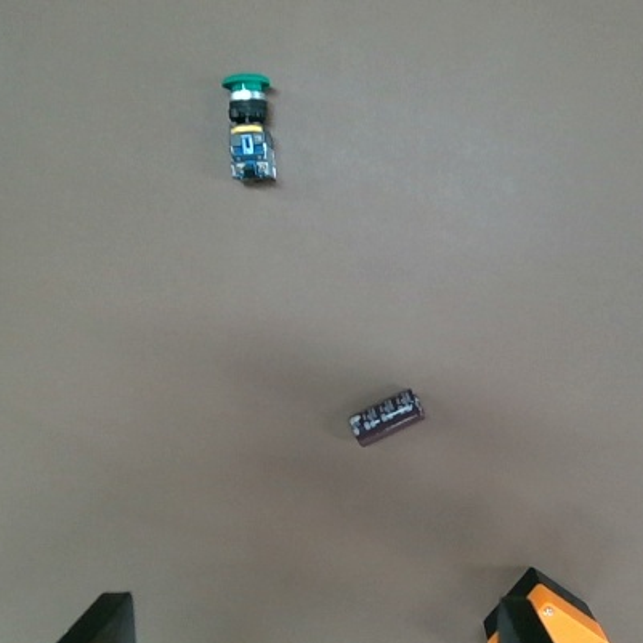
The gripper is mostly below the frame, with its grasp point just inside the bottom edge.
Determine the left-right offset of the green cap located at (247, 80) from the fingertips. I need it in m.
Answer: Close to 0.075 m left.
Tell me the sideways offset of the small black component located at (396, 412) relative to the end effector. I need it in m.
Answer: It comes to 0.043 m right.
Determine the axial distance between the fingertips and the green cap located at (247, 80). I need it in m.
Answer: 0.347 m or so.
How far is the small black component located at (396, 412) from me, looking through this camera in m?
Answer: Estimated at 0.538 m.
What vertical correction in the tool frame aligns the tool tip with the green cap located at (247, 80) in m?
Answer: Target offset 0.259 m up.
